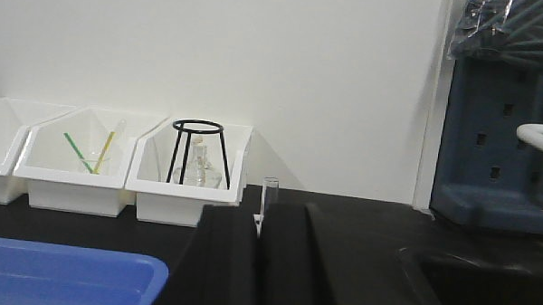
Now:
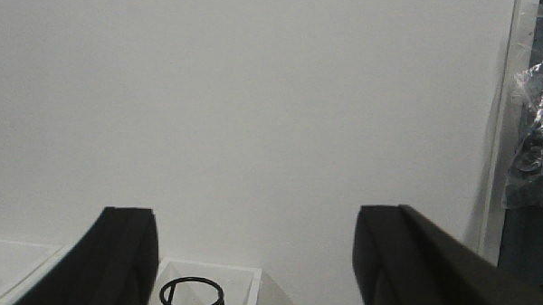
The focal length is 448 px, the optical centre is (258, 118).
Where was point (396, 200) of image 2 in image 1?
[365, 68]
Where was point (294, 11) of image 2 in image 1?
out of view
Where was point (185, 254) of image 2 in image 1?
[188, 115]
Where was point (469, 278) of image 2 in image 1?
on the gripper
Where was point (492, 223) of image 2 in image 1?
[441, 85]
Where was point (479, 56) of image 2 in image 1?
out of view
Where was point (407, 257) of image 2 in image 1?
on the gripper
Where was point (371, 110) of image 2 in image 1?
out of view
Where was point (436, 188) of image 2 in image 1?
[398, 58]
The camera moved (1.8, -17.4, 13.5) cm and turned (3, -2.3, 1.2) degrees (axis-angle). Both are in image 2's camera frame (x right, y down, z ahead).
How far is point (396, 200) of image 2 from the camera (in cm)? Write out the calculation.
Same point in image 1: (365, 68)
Lens distortion: small
Corrected for the turn = (365, 68) rotated by (-3, 2.3, -1.2) degrees = (383, 89)
Parallax in y = 89 - 200 = -111 px
Pixels from centre = 89 - 118 = -29 px
Depth = (focal length * move down - pixels from centre * move ahead) / parallax = (448 * (-17.4) - (-29) * 13.5) / (-111) = (-7795.2 - (-391.5)) / (-111) = -7403.7 / (-111) = 66.7 cm
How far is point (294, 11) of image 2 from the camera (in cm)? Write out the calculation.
Same point in image 1: out of view, so can't triangulate
Depth: about 64.5 cm
